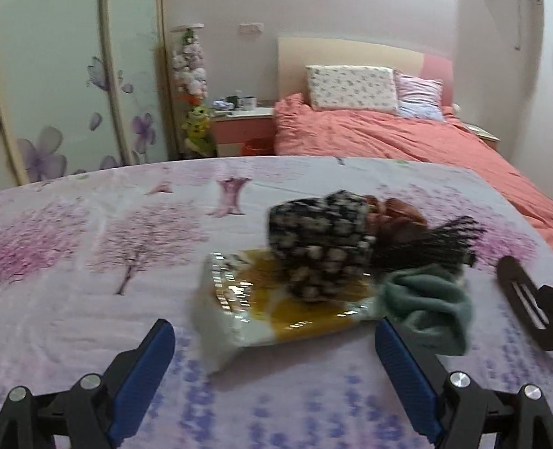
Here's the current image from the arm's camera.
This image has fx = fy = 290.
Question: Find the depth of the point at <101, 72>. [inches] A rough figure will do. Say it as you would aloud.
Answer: forty-five inches

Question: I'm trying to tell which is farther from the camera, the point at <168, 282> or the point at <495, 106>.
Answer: the point at <495, 106>

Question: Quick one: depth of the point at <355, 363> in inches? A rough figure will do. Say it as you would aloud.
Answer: six inches

